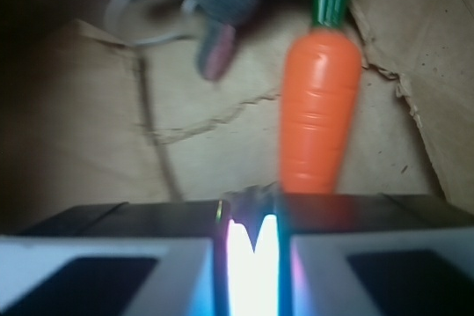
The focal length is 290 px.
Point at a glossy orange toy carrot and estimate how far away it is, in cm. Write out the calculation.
Pixel: (323, 62)
Opposite edges: (286, 64), (360, 73)
Size in the image = √((360 − 286)² + (73 − 64)²) = 75 px
True size ≈ 2.7 cm
Depth = focal length × true size / size in the image = 290 × 2.7 / 75 = 10.4 cm
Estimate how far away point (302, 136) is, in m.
0.102
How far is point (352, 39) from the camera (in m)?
0.123
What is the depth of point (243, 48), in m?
0.128
